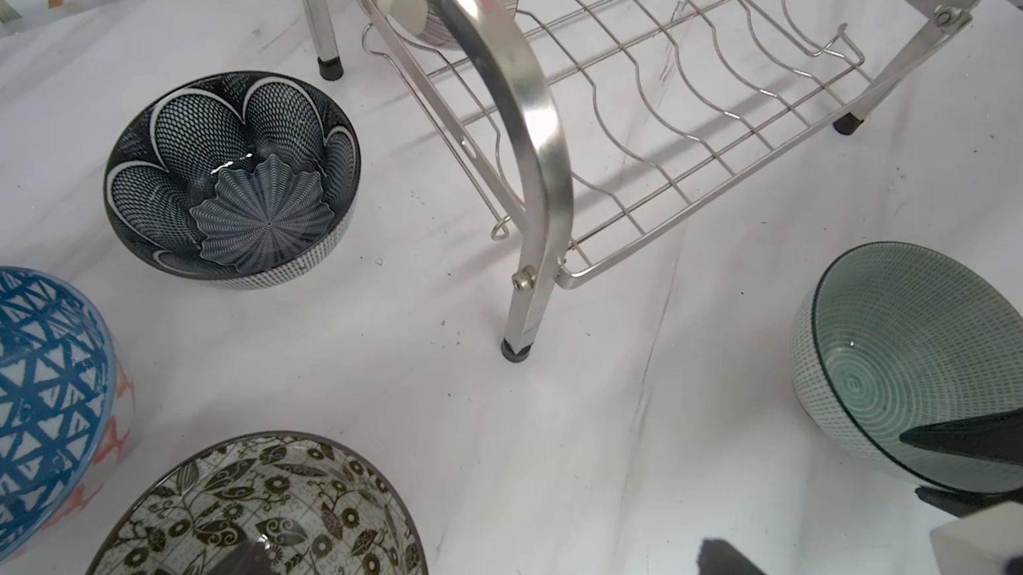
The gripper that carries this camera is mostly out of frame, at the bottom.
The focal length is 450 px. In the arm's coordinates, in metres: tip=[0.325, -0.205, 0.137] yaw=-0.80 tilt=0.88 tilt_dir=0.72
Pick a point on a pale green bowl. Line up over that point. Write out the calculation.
Pale green bowl: pixel (913, 355)
Where the gripper would land: (464, 547)
Error right in the picture ≈ 0.243 m
Error up in the picture ≈ 0.085 m
Picture right, in the arm's axes = (cos(yaw), sin(yaw)) = (cos(-0.80), sin(-0.80)) = (0.697, -0.717)
Picture up, in the arm's axes = (-sin(yaw), cos(yaw)) = (0.717, 0.697)
Move = error right × picture right + error up × picture up = 0.243 × (0.697, -0.717) + 0.085 × (0.717, 0.697) = (0.230, -0.115) m
New position = tip + move = (0.325, -0.205) + (0.230, -0.115) = (0.555, -0.320) m
Length of the move = √(0.230² + (-0.115)²) = 0.257 m
Lined up before moving (within 0.02 m)? 0.257 ≥ 0.02, so no
